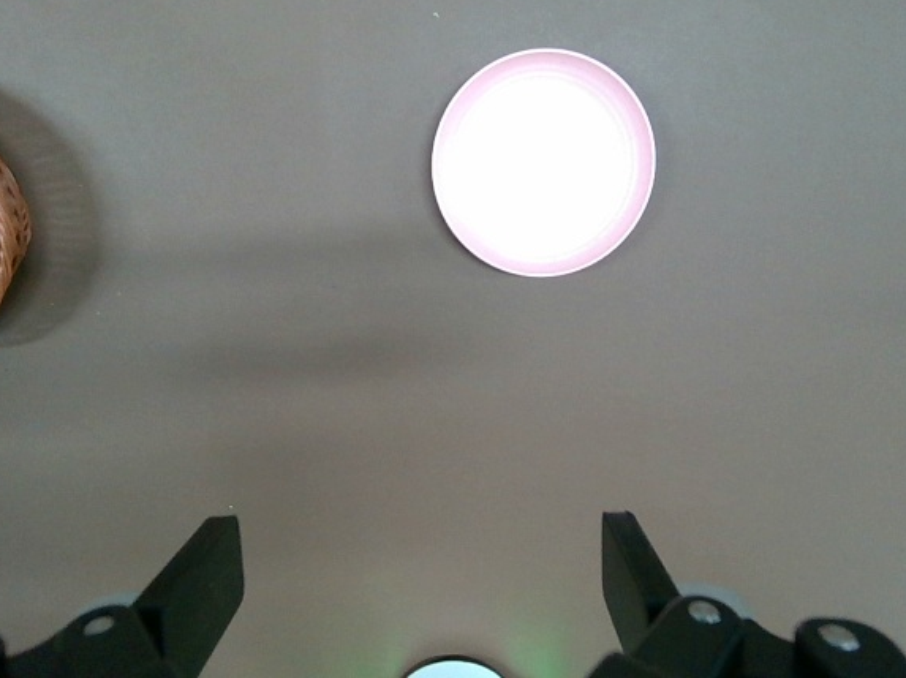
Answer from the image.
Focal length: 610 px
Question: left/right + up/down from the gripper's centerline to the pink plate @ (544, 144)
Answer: Right: 8.8 centimeters and up: 15.4 centimeters.

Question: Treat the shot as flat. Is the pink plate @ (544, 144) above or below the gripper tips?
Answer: Above.

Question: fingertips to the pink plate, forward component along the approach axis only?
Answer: 40.4 centimeters.

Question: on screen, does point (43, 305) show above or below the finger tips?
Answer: Above.

